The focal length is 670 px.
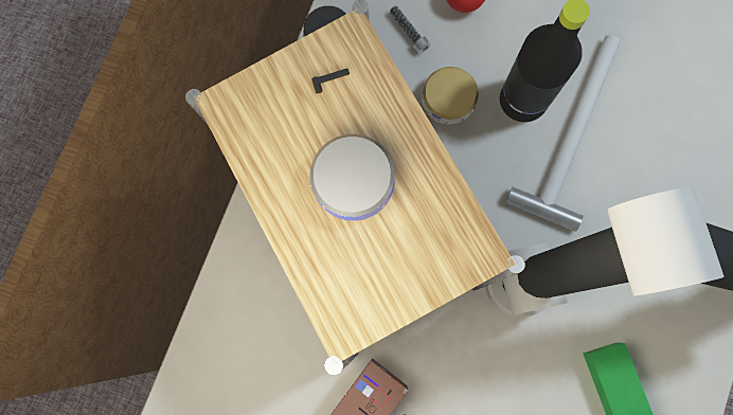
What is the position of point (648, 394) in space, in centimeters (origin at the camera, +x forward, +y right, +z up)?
(97.5, 40.1, -26.6)

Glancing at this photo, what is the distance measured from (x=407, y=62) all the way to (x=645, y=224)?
1.884 ft

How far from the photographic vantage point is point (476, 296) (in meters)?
1.007

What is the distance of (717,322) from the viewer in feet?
3.246

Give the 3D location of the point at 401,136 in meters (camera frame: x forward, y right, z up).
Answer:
(0.705, 0.037, 0.075)

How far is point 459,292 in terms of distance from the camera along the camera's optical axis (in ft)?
2.216

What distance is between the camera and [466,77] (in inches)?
40.54

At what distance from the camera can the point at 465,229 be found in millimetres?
686

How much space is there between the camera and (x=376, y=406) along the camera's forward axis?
91.2 cm

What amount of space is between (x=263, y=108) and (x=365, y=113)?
0.364 ft

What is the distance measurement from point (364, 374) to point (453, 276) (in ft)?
0.992

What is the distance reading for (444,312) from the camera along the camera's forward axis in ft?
3.295

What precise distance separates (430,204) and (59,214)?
52.9 cm

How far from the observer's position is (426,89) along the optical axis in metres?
1.029

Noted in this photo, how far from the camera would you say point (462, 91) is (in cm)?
102.6

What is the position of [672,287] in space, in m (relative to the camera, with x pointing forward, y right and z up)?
(0.574, 0.256, -0.067)
